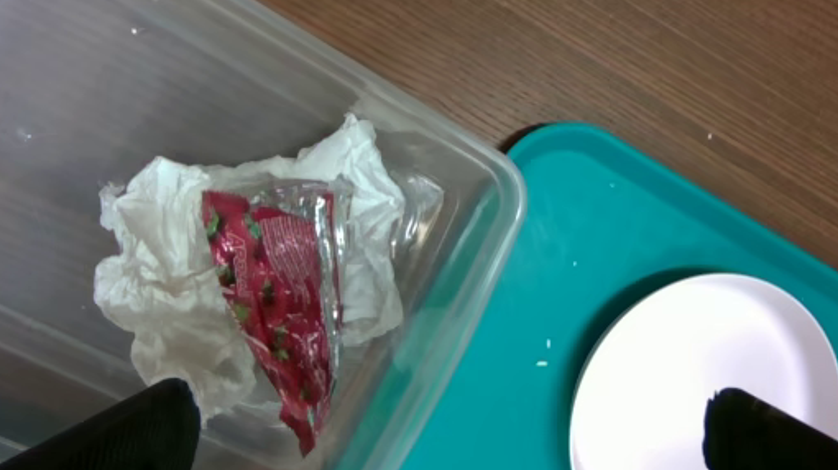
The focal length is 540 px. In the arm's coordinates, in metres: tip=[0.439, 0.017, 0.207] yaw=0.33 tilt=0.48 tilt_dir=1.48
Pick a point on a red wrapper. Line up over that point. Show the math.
Red wrapper: pixel (275, 235)
Where the gripper would land: (379, 278)
Offset right in the image ≈ -0.047 m
Offset up in the image ≈ 0.023 m
Image right, in the arm's axes = (cos(yaw), sin(yaw)) = (cos(0.33), sin(0.33)) = (0.946, 0.324)
Image up, in the arm's axes = (-sin(yaw), cos(yaw)) = (-0.324, 0.946)
Move = offset right · image right + offset up · image up = -0.047 · (0.946, 0.324) + 0.023 · (-0.324, 0.946) = (-0.052, 0.007) m
New position = tip + move = (0.439, 0.017) + (-0.052, 0.007) = (0.387, 0.024) m
Distance to move = √((-0.052)² + 0.007²) = 0.052 m
Lined up before moving (within 0.02 m)? 0.052 ≥ 0.02, so no
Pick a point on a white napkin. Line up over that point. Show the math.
White napkin: pixel (158, 294)
Where the gripper would land: (379, 278)
Offset right in the image ≈ -0.102 m
Offset up in the image ≈ -0.006 m
Image right, in the arm's axes = (cos(yaw), sin(yaw)) = (cos(0.33), sin(0.33)) = (0.946, 0.324)
Image up, in the arm's axes = (-sin(yaw), cos(yaw)) = (-0.324, 0.946)
Move = offset right · image right + offset up · image up = -0.102 · (0.946, 0.324) + (-0.006) · (-0.324, 0.946) = (-0.095, -0.039) m
New position = tip + move = (0.439, 0.017) + (-0.095, -0.039) = (0.344, -0.022) m
Distance to move = √((-0.095)² + (-0.039)²) = 0.103 m
Lined up before moving (within 0.02 m)? 0.103 ≥ 0.02, so no
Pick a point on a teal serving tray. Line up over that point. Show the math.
Teal serving tray: pixel (625, 229)
Where the gripper would land: (379, 278)
Offset right in the image ≈ 0.153 m
Offset up in the image ≈ 0.023 m
Image right, in the arm's axes = (cos(yaw), sin(yaw)) = (cos(0.33), sin(0.33)) = (0.946, 0.324)
Image up, in the arm's axes = (-sin(yaw), cos(yaw)) = (-0.324, 0.946)
Move = offset right · image right + offset up · image up = 0.153 · (0.946, 0.324) + 0.023 · (-0.324, 0.946) = (0.137, 0.071) m
New position = tip + move = (0.439, 0.017) + (0.137, 0.071) = (0.576, 0.088) m
Distance to move = √(0.137² + 0.071²) = 0.154 m
Lined up before moving (within 0.02 m)? 0.154 ≥ 0.02, so no
